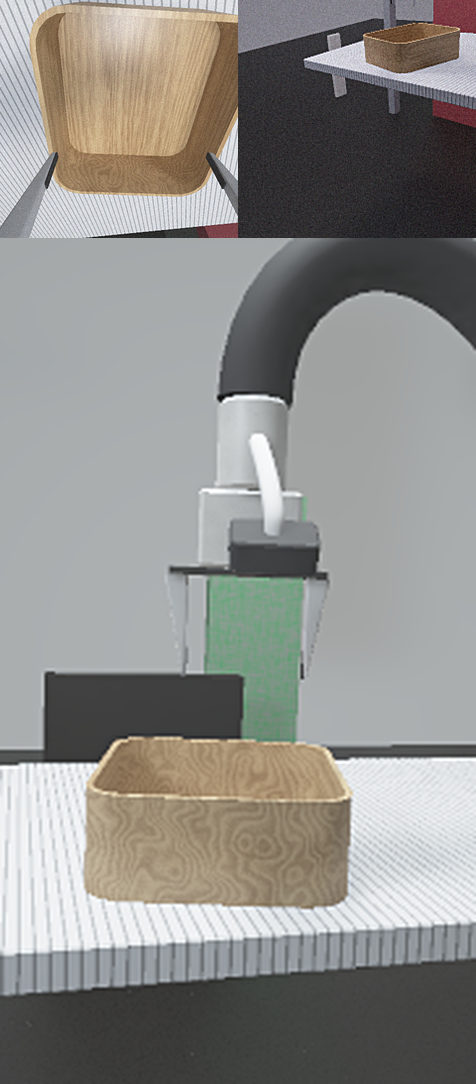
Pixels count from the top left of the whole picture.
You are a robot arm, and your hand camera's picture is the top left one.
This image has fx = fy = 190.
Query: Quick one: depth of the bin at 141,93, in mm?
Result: 266 millimeters
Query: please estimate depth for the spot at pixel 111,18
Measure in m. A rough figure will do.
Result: 0.22 meters
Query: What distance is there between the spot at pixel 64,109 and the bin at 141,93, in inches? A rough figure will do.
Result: 4 inches
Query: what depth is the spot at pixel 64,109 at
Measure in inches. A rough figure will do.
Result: 10 inches
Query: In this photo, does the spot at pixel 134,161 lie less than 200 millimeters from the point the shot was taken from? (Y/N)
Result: N
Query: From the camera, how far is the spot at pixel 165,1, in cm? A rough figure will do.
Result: 21 centimeters
